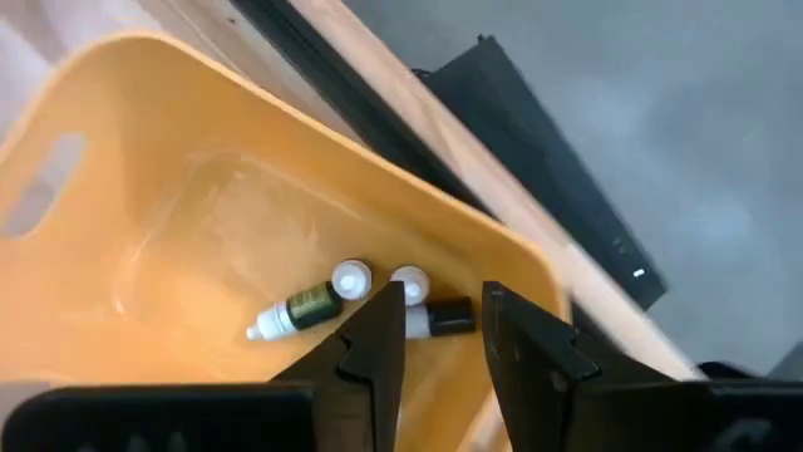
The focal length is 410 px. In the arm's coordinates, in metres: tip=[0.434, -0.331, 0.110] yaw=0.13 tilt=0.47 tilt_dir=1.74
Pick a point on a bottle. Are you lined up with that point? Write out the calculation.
Bottle: at (314, 306)
Going straight down, the gripper lands at: (432, 284)
Gap right in the image: about -0.058 m
Gap up in the image: about -0.011 m
Image right, in the arm's axes = (cos(yaw), sin(yaw)) = (cos(0.13), sin(0.13)) = (0.992, 0.130)
Image up, in the arm's axes = (-sin(yaw), cos(yaw)) = (-0.130, 0.992)
Move = gap right * image right + gap up * image up = -0.058 * (0.992, 0.130) + (-0.011) * (-0.130, 0.992) = (-0.056, -0.018) m
Goal = tip + move = (0.434, -0.331) + (-0.056, -0.018) = (0.378, -0.349) m
Length of the move = sqrt((-0.056)^2 + (-0.018)^2) = 0.059 m
Lined up (within 0.02 m)? 0.059 >= 0.02, so no
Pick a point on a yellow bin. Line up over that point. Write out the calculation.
Yellow bin: at (210, 209)
Going straight down, the gripper lands at: (432, 284)
Gap right in the image: about -0.118 m
Gap up in the image: about 0.040 m
Image right, in the arm's axes = (cos(yaw), sin(yaw)) = (cos(0.13), sin(0.13)) = (0.992, 0.130)
Image up, in the arm's axes = (-sin(yaw), cos(yaw)) = (-0.130, 0.992)
Move = gap right * image right + gap up * image up = -0.118 * (0.992, 0.130) + 0.040 * (-0.130, 0.992) = (-0.122, 0.024) m
Goal = tip + move = (0.434, -0.331) + (-0.122, 0.024) = (0.312, -0.307) m
Length of the move = sqrt((-0.122)^2 + 0.024^2) = 0.124 m
Lined up before the move (within 0.02 m)? 0.124 >= 0.02, so no
